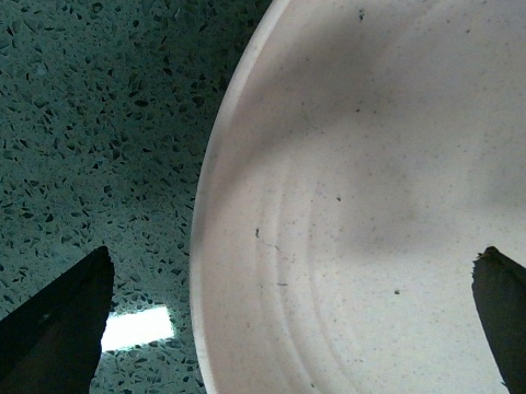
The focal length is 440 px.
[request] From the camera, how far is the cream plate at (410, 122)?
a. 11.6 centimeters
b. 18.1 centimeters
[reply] a
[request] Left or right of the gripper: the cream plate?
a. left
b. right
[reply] b
